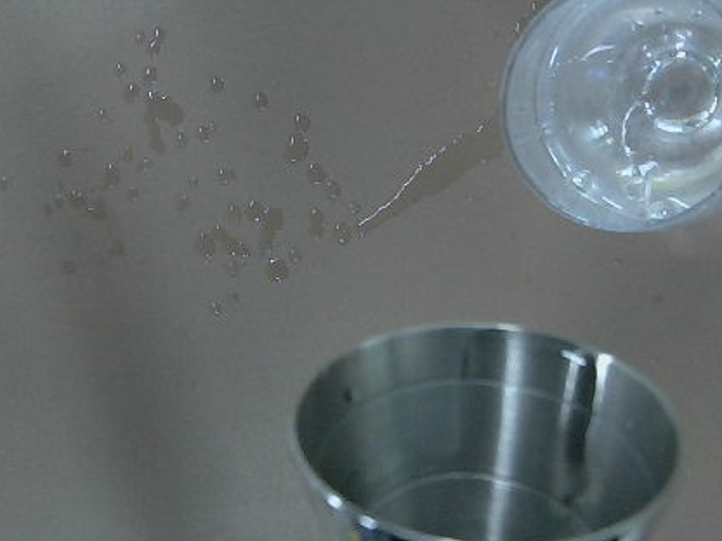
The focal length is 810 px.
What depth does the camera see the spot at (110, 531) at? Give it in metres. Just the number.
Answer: 0.615
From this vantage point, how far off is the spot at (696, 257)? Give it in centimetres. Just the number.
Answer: 37.5
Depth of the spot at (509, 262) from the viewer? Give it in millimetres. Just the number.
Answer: 421
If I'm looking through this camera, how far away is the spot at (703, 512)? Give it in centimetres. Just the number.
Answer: 40.0
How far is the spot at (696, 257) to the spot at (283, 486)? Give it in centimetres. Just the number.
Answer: 29.4
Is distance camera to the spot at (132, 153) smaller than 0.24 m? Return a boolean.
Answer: false
